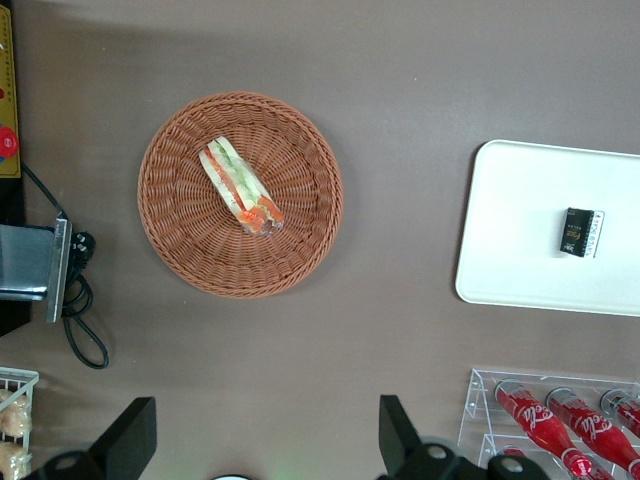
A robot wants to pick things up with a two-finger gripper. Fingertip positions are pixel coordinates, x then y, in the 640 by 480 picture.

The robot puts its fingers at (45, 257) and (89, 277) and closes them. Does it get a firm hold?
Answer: Yes

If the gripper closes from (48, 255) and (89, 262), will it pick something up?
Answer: Yes

